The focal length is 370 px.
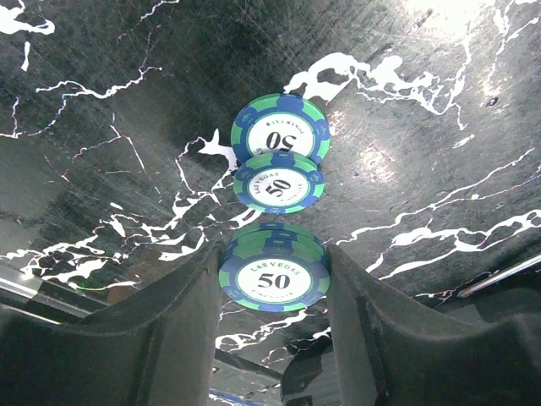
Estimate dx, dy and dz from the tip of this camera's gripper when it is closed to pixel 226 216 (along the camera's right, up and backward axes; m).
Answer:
(-0.023, 0.013, -0.034)

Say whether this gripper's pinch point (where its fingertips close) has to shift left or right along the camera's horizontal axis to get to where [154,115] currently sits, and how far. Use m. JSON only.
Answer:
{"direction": "left", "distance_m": 0.046}

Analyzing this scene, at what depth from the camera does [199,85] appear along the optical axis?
13.4 cm

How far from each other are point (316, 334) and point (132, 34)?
238mm

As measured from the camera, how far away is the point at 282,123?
13.6cm

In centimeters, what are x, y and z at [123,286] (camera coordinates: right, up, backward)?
(-9.2, -5.2, -23.0)

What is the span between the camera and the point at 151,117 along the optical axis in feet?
0.470

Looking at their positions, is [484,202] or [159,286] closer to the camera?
[159,286]

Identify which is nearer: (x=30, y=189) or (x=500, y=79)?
(x=500, y=79)

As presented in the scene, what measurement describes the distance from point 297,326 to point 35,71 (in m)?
0.223

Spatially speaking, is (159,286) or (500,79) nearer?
(159,286)

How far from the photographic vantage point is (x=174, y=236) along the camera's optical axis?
195mm

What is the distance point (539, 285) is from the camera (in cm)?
20.7

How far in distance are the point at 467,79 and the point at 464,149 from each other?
33 millimetres

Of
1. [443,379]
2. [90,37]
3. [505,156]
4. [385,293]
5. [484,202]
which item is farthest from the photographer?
[484,202]

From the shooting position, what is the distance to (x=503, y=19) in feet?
0.380

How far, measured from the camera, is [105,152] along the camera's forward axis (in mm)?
156

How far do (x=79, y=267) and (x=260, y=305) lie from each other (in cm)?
13.3

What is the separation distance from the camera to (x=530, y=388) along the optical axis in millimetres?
33

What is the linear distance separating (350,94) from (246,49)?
0.041 meters

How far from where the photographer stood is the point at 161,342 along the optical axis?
7.0cm

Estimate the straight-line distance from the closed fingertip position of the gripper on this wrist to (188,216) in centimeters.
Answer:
5.6

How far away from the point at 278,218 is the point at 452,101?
9.4 centimetres

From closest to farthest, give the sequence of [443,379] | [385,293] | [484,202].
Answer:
[443,379] < [385,293] < [484,202]

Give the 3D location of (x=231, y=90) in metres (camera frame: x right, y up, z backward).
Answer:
(-0.014, 0.041, -0.135)

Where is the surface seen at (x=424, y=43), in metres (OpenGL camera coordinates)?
(0.052, 0.054, -0.122)

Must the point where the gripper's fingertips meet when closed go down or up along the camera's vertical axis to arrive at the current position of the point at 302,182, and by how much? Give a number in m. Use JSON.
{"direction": "up", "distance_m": 0.027}
